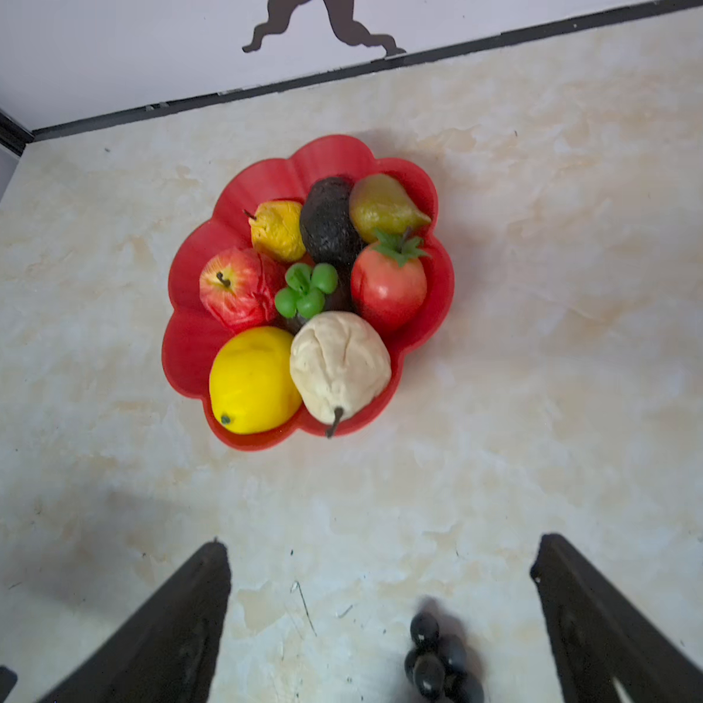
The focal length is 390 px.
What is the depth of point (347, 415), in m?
0.229
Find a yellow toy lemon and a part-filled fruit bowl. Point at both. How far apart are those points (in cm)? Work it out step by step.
Yellow toy lemon: at (254, 396), depth ≈ 26.5 cm
Part-filled fruit bowl: at (344, 291), depth ≈ 30.8 cm
Difference across the image ≈ 9.0 cm
Depth difference = 30.8 - 26.5 = 4.3 cm
Straight-line distance = sqrt(difference across the image^2 + depth difference^2) = sqrt(9.0^2 + 4.3^2) = 10.0 cm
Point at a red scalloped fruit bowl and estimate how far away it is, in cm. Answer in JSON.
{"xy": [277, 179], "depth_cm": 36.5}
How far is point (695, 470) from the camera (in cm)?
24.2
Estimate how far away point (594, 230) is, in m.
0.305
